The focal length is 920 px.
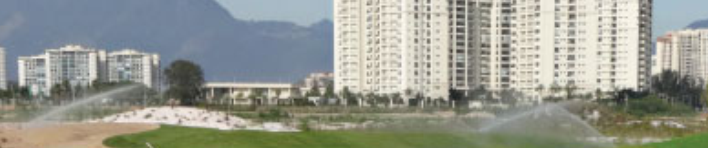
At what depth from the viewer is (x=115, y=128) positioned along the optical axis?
7599 cm

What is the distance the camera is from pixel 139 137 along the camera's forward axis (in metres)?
68.5

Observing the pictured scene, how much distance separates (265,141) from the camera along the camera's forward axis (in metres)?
66.6

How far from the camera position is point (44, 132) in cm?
7004

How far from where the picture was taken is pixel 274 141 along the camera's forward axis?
220 feet

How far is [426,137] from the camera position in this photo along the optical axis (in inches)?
3117

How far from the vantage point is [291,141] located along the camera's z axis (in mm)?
67367

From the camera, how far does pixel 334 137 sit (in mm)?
71861

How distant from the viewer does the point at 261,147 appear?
62853 mm
